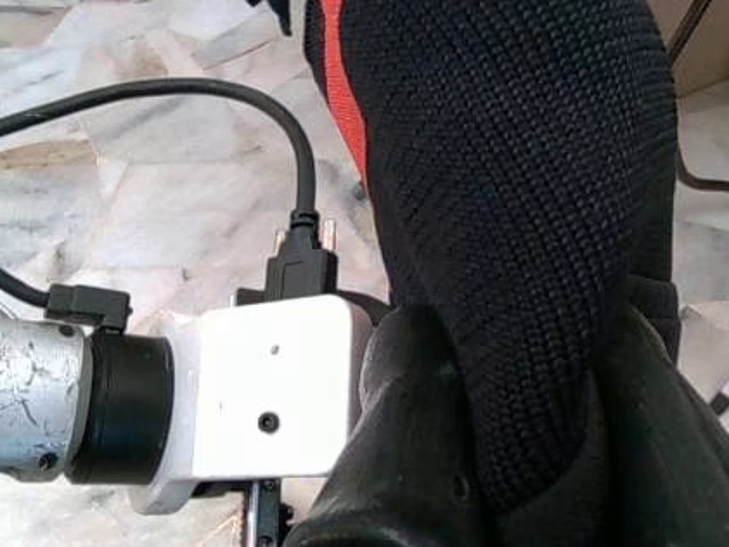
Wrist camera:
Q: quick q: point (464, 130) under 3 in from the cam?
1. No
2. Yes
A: 2
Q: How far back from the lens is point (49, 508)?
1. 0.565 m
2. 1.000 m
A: 2
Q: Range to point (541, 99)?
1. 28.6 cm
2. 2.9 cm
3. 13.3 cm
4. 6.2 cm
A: 4
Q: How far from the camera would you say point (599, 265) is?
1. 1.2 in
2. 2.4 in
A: 2
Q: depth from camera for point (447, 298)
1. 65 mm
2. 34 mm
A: 1
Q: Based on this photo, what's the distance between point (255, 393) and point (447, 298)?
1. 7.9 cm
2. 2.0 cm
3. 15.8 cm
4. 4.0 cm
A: 3
